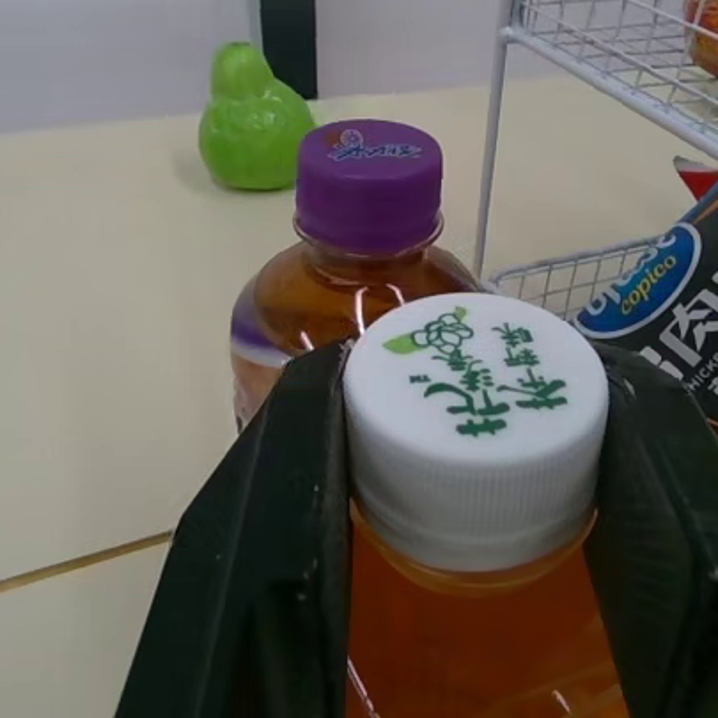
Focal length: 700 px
Q: Which object lies further away from the lens, the white cap or the green pear toy?
A: The green pear toy
Q: If you measured straight from the green pear toy to the white cap with a ruler, what would you get?
A: 377 millimeters
Q: Could you tell me the width of the white cap?
A: 28 millimeters
